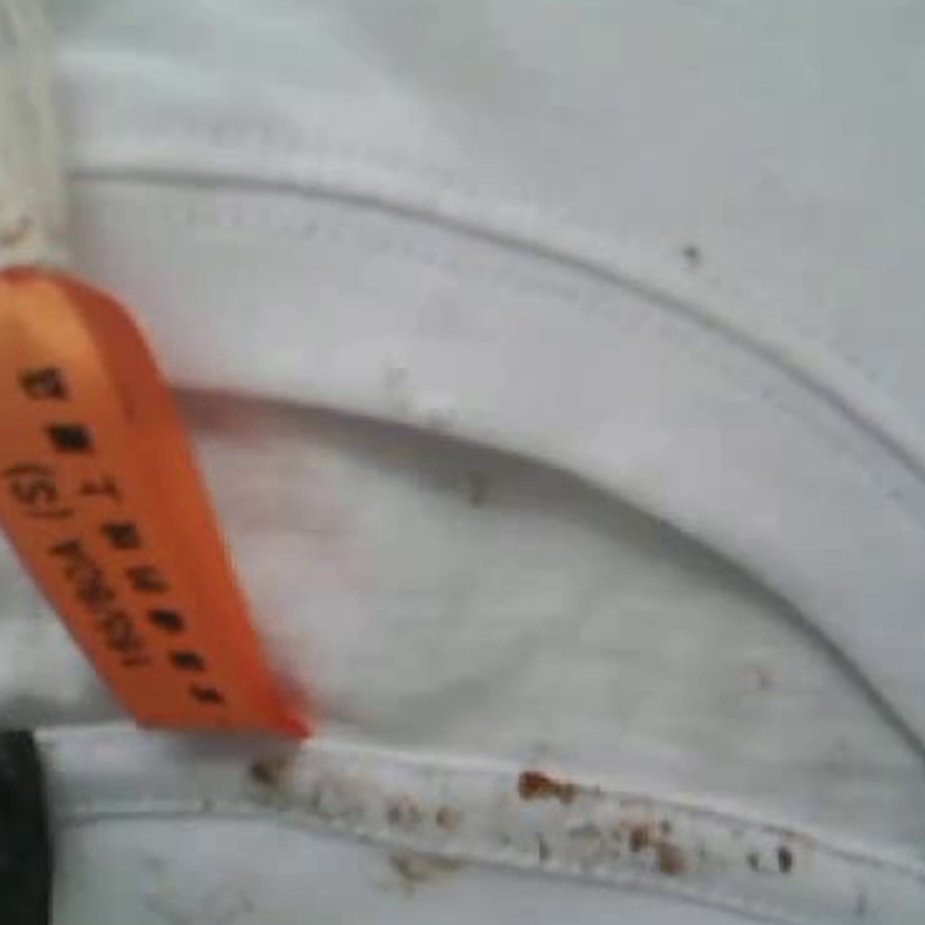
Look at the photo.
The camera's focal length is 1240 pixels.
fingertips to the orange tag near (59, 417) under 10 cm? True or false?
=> True
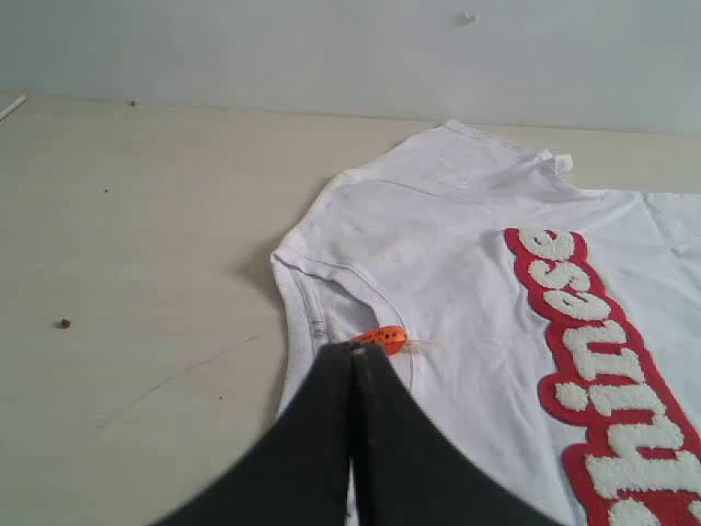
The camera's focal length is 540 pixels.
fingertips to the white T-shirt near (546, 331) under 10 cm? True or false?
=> False
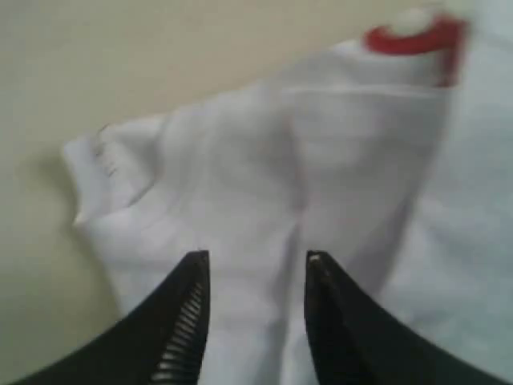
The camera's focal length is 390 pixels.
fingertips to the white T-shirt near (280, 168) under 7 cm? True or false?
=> False
